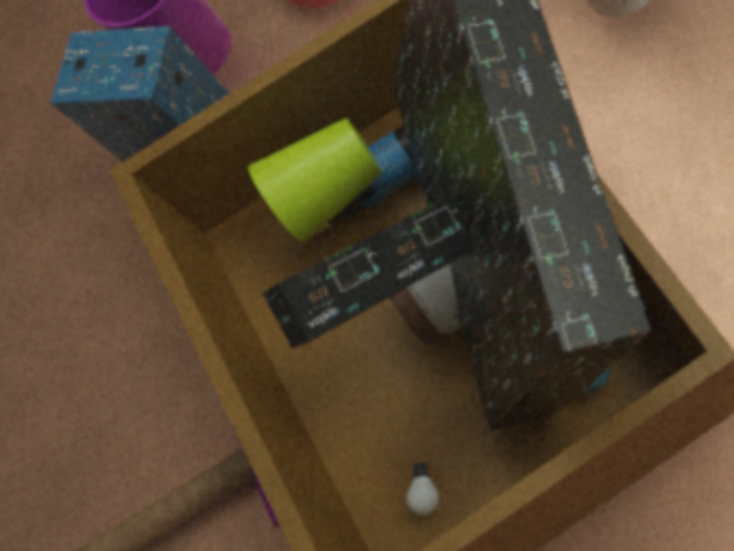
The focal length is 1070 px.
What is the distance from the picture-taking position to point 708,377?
64.9 cm

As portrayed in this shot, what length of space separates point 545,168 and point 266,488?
28.5 cm

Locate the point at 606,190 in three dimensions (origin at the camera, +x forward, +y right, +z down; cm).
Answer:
(71.7, 16.3, -5.8)

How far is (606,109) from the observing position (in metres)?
0.874

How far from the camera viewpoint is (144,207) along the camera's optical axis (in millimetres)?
848

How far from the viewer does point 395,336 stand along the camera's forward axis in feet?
2.837

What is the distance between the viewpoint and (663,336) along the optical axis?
0.785 metres

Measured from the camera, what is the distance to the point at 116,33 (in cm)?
87.2

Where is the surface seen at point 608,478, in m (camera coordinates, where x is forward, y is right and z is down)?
(0.712, 0.162, 0.136)

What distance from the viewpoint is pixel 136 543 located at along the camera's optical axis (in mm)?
861

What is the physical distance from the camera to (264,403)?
0.801 meters

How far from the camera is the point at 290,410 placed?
855mm

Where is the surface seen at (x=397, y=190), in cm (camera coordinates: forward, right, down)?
(91.4, 2.7, -7.2)
